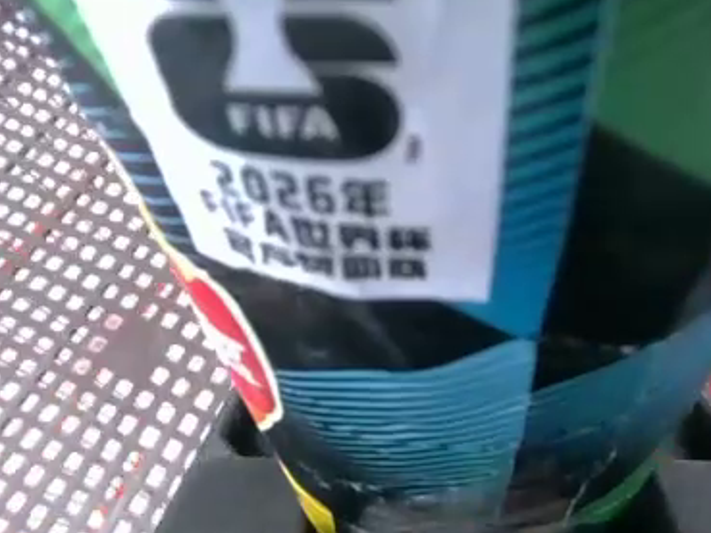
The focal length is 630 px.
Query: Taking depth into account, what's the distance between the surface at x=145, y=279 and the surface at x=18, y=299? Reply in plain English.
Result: About 2.3 inches.
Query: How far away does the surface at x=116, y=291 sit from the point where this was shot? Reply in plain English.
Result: Approximately 11.6 inches.
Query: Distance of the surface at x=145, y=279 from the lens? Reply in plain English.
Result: Roughly 11.7 inches.
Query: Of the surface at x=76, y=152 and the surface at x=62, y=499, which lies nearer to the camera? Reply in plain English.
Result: Going with the surface at x=62, y=499.
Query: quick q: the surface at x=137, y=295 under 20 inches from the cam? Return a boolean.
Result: True
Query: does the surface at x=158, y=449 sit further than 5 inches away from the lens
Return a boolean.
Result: True
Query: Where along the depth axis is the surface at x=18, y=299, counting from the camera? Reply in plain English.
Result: Its depth is about 11.8 inches.
